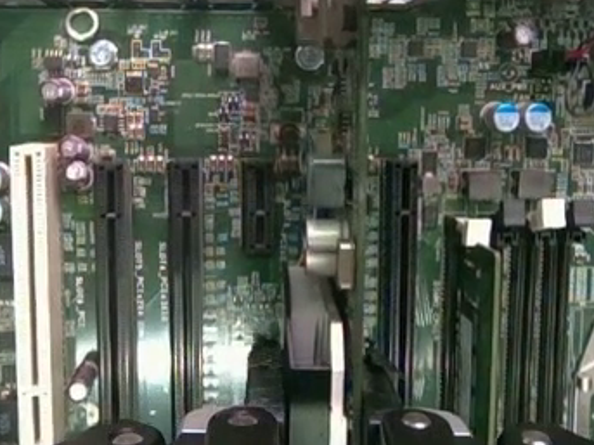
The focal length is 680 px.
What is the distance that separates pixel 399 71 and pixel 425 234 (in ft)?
0.16

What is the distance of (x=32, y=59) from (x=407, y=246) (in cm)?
12.0

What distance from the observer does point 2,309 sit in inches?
7.74

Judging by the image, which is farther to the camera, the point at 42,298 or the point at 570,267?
the point at 570,267

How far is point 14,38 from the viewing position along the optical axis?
0.18 metres

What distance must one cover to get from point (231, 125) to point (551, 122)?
3.74 inches

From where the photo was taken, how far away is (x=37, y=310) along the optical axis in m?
0.19

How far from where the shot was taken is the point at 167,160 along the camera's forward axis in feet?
0.64

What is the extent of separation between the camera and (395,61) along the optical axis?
195 mm

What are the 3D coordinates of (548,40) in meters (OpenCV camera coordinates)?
(0.074, -0.053, 0.197)

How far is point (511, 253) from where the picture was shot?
0.21 meters

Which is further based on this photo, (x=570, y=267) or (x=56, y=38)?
(x=570, y=267)

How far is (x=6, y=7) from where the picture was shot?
183 mm

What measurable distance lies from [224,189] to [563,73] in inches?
4.10

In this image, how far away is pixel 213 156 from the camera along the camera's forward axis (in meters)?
0.20

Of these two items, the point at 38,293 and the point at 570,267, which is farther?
the point at 570,267

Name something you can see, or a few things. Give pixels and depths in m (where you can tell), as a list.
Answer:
- green board (217,182): 0.197 m
- gpu (314,303)

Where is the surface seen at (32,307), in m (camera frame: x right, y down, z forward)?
(-0.073, 0.023, 0.188)
